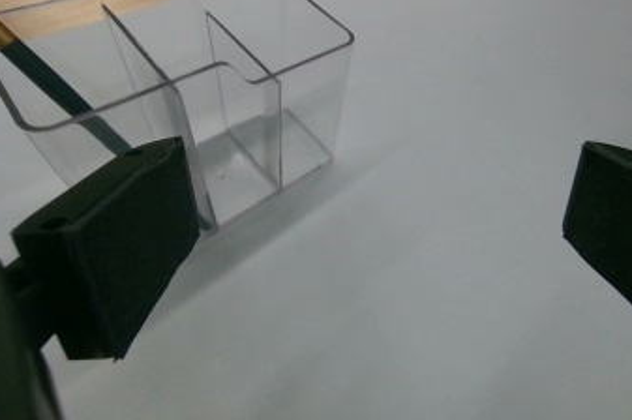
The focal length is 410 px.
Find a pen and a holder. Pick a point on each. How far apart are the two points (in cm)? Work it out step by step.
Pen: at (47, 74), depth ≈ 14.3 cm
Holder: at (212, 68), depth ≈ 13.6 cm
Difference in the image plane ≈ 6.1 cm
Depth difference = 14.3 − 13.6 = 0.7 cm
Distance = √(difference in the image plane² + depth difference²) = √(6.1² + 0.7²) = 6.1 cm
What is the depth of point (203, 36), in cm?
19.5
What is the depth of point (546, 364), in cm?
19.9
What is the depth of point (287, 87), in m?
0.170
